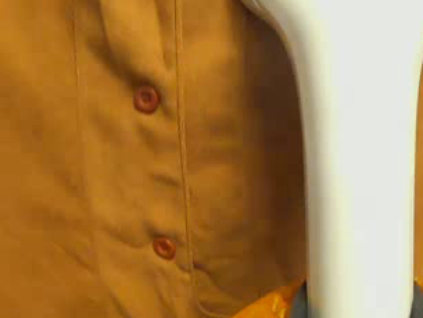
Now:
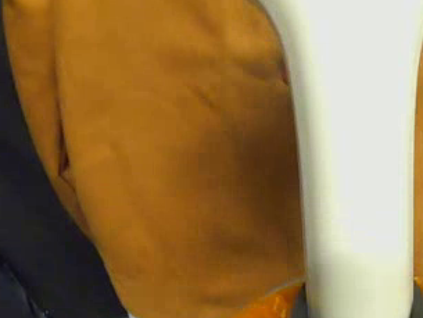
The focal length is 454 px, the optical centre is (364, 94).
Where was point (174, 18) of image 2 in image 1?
[31, 173]
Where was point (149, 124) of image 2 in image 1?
[20, 278]
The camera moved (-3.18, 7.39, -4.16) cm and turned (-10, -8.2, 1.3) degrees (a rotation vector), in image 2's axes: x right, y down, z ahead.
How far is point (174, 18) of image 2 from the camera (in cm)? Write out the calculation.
Match in image 1: (31, 173)
Lens distortion: too large to triangulate
Depth by eye ~ 27.7 cm
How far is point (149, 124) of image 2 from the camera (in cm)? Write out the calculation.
Match in image 1: (20, 278)
Lens distortion: too large to triangulate
Depth by eye ~ 29.2 cm
